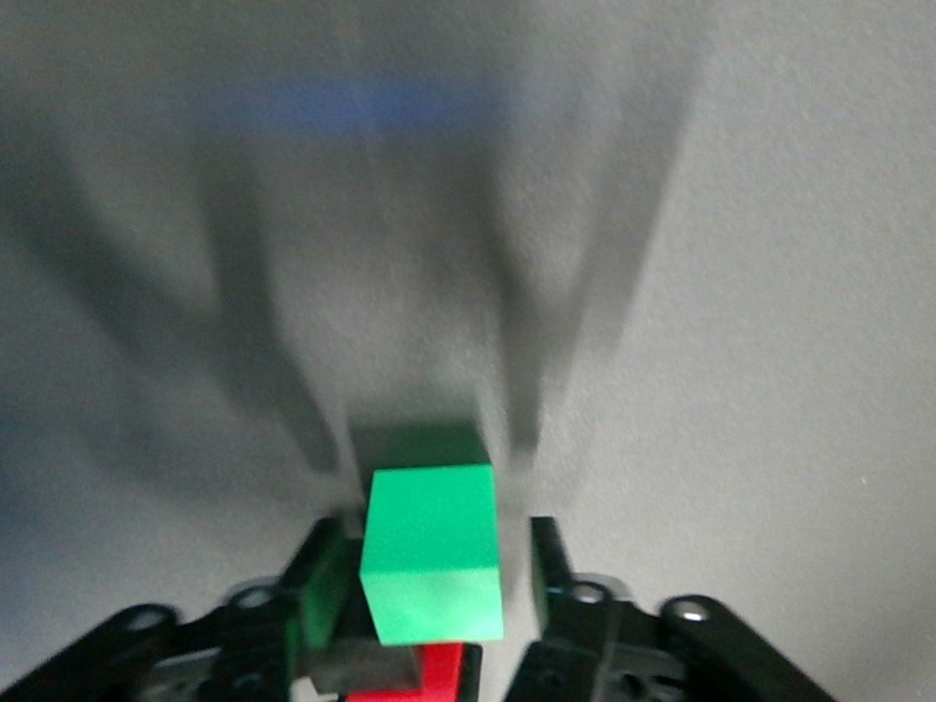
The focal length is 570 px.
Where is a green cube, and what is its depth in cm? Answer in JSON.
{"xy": [430, 563], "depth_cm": 13.1}
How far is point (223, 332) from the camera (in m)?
0.138
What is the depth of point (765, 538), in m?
0.189
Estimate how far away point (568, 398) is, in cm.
15.2
